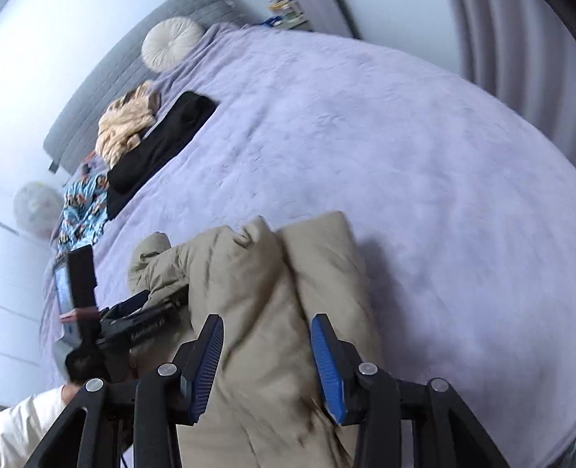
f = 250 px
Question: Give the depth of the lilac plush bedspread located at (396, 162) relative to the camera. Use centimeters. No need to be exact.
Answer: about 30 centimetres

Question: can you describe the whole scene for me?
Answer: a gripper with black and blue fingers is reaching over a bed covered in a pale lilac spread. a rumpled olive-brown garment lies right in front of it, and further back there's a folded black cloth, a crumpled beige cloth and a blue patterned one. a round cream-coloured item sits near the far edge of the bed.

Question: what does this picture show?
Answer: it shows a robot-style gripper over a lilac-covered bed with several pieces of clothing or fabric lying on it.

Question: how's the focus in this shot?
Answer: it's a bit soft, with the fabrics looking slightly blurry.

Question: the depth at the point located at (119, 66) (centimeters)? No need to be exact.
Answer: about 109 centimetres

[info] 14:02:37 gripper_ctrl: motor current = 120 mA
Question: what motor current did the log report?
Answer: 120 mA

